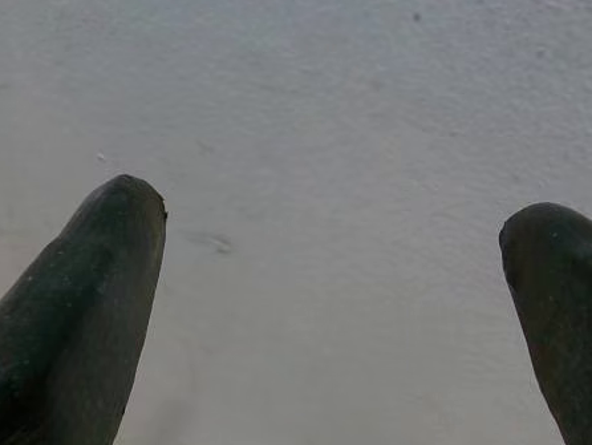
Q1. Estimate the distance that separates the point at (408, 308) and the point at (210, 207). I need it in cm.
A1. ~11.4 cm

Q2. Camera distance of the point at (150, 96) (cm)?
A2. 26.0 cm, roughly.

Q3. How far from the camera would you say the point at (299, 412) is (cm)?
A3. It's about 36.1 cm away.

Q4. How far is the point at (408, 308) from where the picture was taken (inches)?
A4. Around 10.5 in.

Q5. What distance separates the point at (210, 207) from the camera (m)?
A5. 0.287 m.

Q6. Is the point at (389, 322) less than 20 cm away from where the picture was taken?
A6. No

